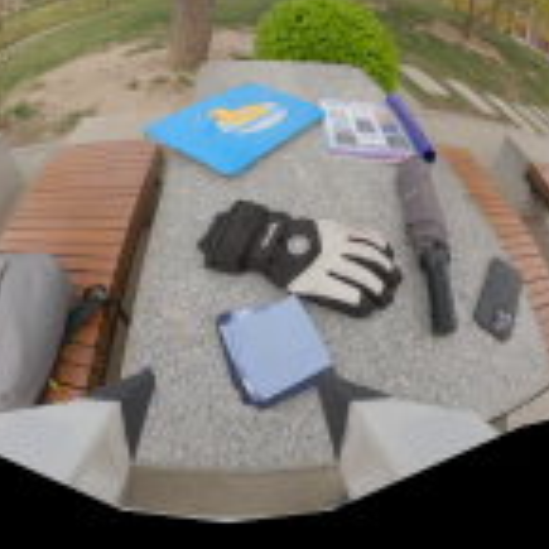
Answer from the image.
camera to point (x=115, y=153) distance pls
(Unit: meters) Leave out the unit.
1.150

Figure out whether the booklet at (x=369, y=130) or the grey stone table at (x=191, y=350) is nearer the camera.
grey stone table

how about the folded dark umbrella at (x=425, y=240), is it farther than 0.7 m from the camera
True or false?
False.

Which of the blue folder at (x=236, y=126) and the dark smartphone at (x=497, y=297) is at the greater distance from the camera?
blue folder

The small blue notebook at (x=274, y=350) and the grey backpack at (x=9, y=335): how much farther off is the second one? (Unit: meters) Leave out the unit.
0.179

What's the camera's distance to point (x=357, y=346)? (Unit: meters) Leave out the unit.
0.366

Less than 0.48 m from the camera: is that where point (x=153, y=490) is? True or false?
False.

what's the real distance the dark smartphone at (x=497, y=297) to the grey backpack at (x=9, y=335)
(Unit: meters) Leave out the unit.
0.883

